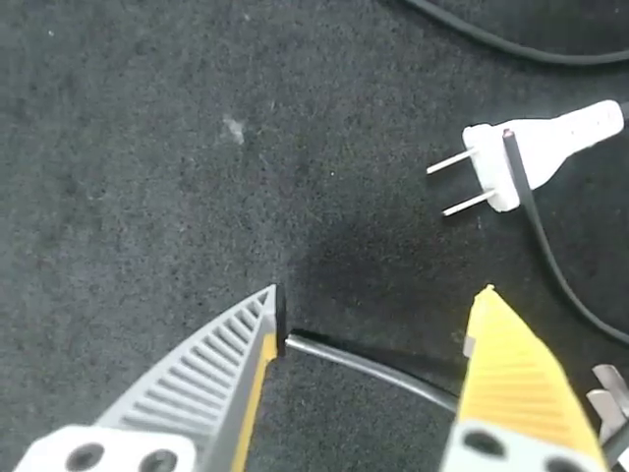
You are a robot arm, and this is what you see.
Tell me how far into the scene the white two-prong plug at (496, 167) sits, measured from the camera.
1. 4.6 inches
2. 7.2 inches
1

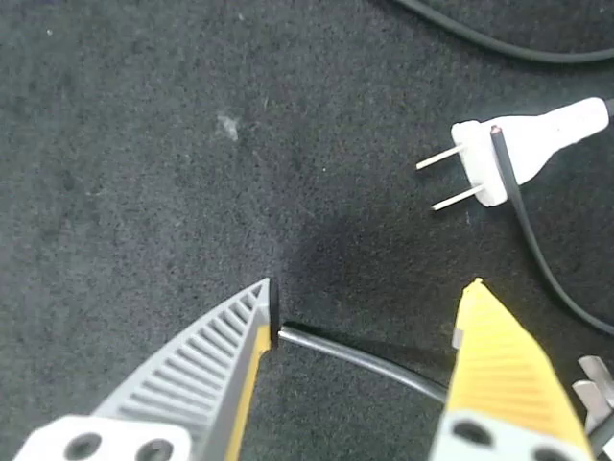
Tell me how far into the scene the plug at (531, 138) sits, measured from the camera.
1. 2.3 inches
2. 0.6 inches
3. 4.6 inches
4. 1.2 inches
3

